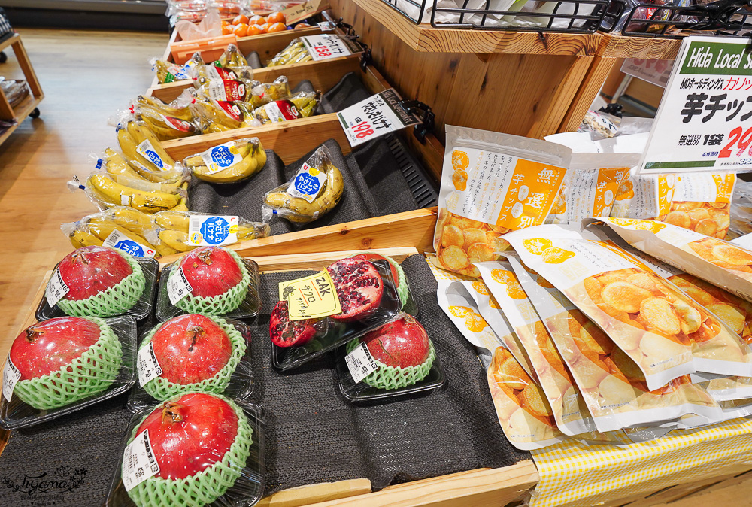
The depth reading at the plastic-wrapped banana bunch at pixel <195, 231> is 78.0 cm.
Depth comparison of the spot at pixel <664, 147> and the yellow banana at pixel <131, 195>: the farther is the yellow banana at pixel <131, 195>.
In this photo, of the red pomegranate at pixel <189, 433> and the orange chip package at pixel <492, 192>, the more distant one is the orange chip package.
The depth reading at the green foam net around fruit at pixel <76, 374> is 51.2 cm.
